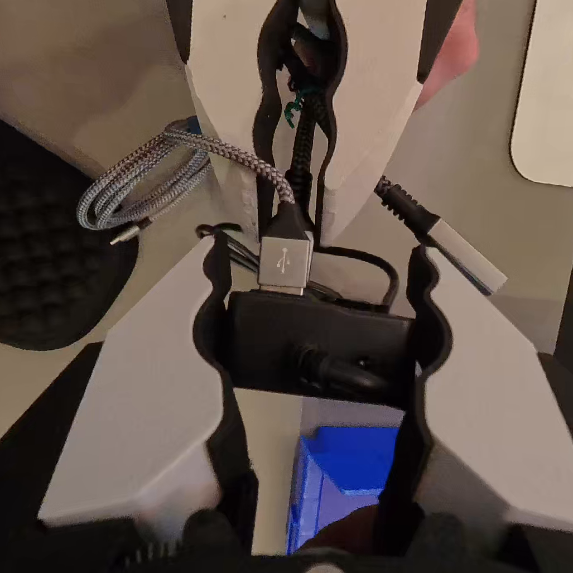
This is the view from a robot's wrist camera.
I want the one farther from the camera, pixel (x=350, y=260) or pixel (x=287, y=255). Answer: My answer is pixel (x=350, y=260).
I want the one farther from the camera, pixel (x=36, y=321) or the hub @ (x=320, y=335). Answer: My answer is pixel (x=36, y=321).
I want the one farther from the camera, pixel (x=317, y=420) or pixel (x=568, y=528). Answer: My answer is pixel (x=317, y=420).
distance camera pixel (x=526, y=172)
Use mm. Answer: Somewhere near 348 millimetres.
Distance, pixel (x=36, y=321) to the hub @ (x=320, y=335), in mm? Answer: About 279 millimetres, straight-line.
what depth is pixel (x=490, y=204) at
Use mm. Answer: It's about 354 millimetres away.
